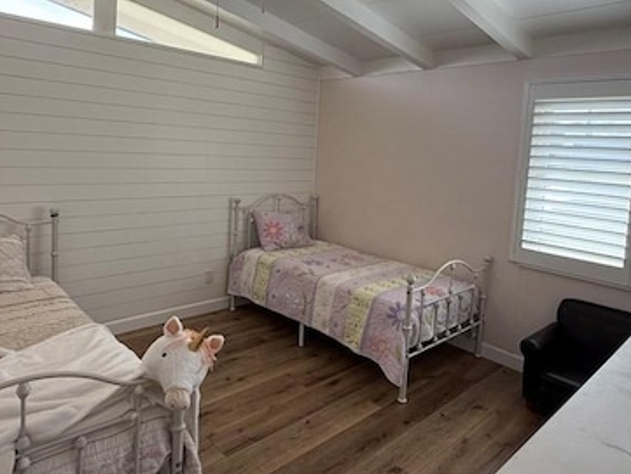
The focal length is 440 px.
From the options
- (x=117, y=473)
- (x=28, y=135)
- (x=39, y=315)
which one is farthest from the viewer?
(x=28, y=135)

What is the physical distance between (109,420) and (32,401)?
0.26 m

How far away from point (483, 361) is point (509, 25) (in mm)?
2426

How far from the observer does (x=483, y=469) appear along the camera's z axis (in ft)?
7.70

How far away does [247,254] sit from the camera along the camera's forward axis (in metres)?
3.96

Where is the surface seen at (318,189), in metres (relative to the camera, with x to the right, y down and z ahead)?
(0.04, -0.54, 4.67)

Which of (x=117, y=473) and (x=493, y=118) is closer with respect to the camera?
(x=117, y=473)

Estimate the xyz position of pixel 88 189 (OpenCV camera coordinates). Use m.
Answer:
(-1.65, -0.37, 3.19)

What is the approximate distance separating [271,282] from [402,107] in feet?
6.21

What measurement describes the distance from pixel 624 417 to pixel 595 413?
8cm

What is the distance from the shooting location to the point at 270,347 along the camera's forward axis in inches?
138

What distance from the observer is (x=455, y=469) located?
2.34m

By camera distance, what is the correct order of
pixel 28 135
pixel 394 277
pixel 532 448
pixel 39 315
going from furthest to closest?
pixel 394 277 → pixel 28 135 → pixel 39 315 → pixel 532 448

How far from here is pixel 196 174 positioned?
375 centimetres

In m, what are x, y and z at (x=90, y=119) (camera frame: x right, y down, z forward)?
(-1.62, -0.86, 3.09)

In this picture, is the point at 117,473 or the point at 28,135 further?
the point at 28,135

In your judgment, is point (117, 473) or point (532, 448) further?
point (117, 473)

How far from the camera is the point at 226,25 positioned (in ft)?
12.1

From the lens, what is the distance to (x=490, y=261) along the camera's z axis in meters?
3.37

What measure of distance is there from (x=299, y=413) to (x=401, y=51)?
2.64 metres

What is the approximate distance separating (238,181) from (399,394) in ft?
7.41

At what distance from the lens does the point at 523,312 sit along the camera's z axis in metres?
3.28

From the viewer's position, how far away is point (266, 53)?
3.97 meters
